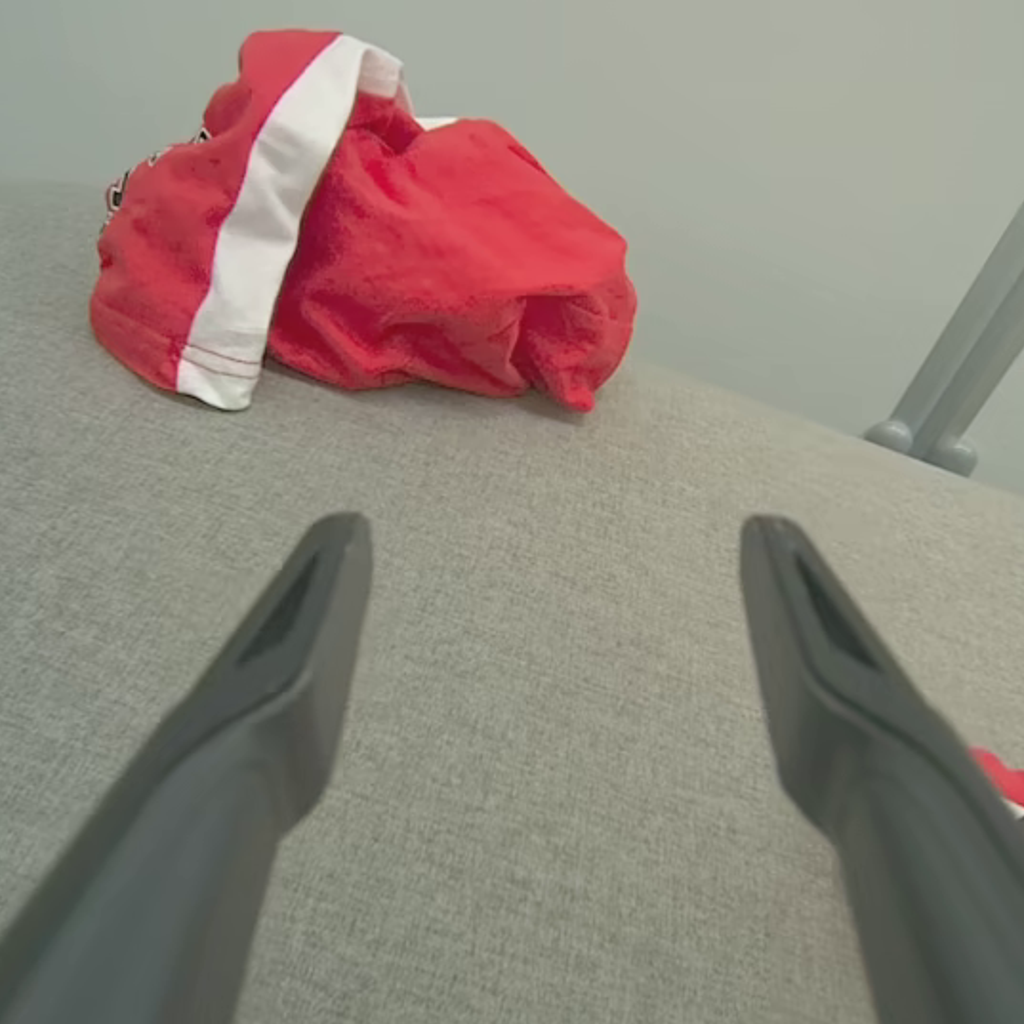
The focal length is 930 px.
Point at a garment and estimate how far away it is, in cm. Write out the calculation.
Position in the image: (351, 241)
Opposite edges: (110, 218), (600, 221)
Size in the image = sqrt((600 - 110)^2 + (221 - 218)^2) = 490 px
True size: about 17.9 cm
Distance = focal length * true size / size in the image = 930 * 17.9 / 490 = 34.0 cm
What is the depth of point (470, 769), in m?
0.230
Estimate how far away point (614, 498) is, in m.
0.337
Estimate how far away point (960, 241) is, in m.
0.715
